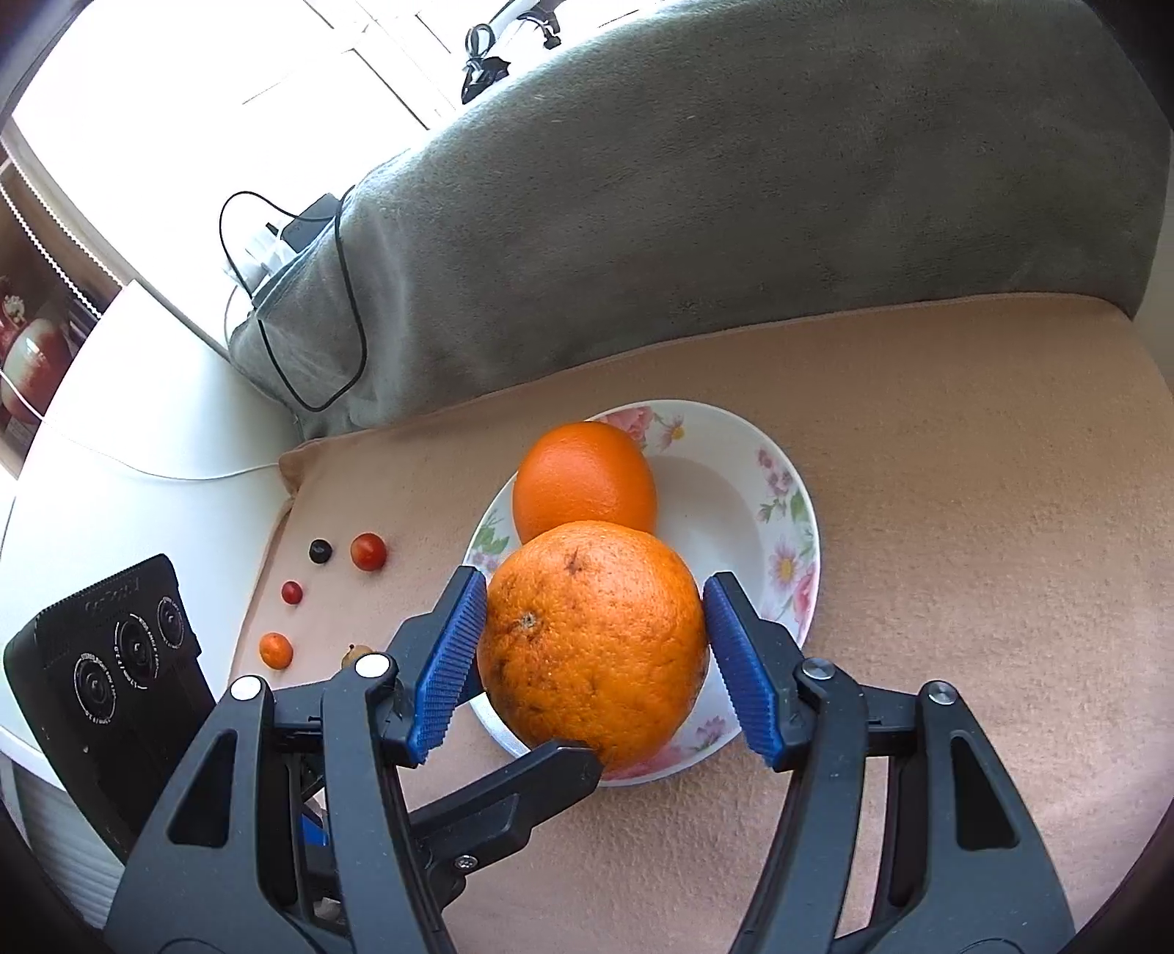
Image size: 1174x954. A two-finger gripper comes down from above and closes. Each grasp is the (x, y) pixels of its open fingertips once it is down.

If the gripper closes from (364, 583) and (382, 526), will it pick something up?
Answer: Yes

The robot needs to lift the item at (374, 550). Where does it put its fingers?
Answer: [[361, 583], [386, 527]]

